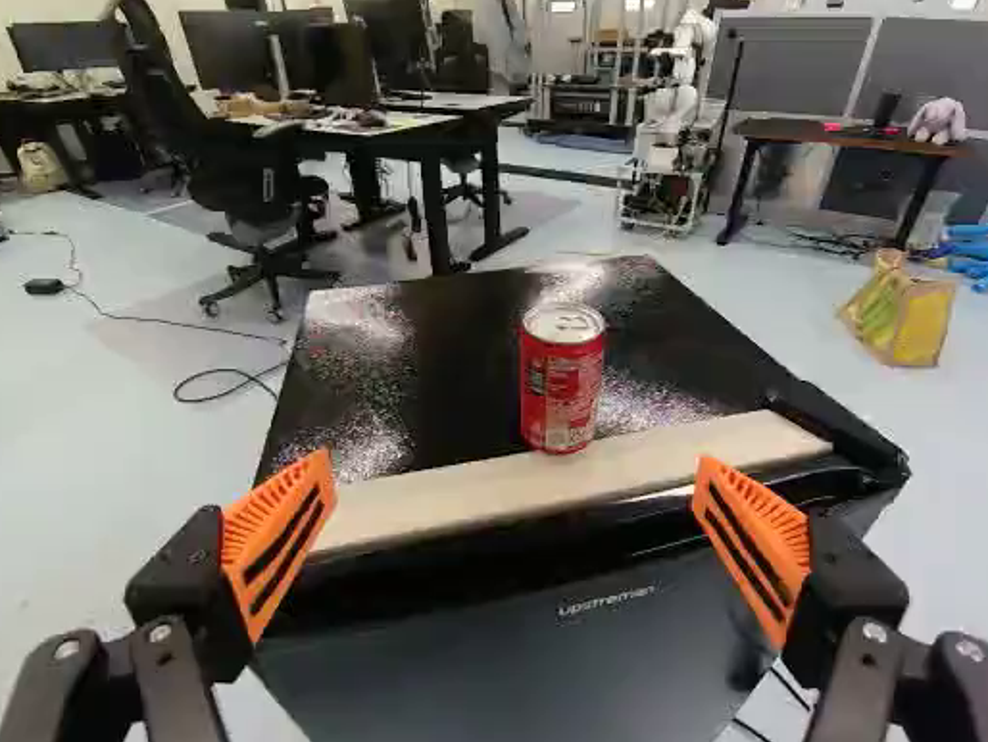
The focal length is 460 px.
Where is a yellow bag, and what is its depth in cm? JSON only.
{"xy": [919, 323], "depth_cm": 174.1}
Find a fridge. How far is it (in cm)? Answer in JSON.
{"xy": [610, 658], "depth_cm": 38.6}
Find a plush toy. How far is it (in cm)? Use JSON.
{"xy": [938, 122], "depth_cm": 221.1}
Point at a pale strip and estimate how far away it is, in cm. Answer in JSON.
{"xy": [437, 500], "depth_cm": 31.8}
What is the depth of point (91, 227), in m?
3.232
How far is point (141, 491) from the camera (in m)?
1.327
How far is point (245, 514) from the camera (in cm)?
14.2
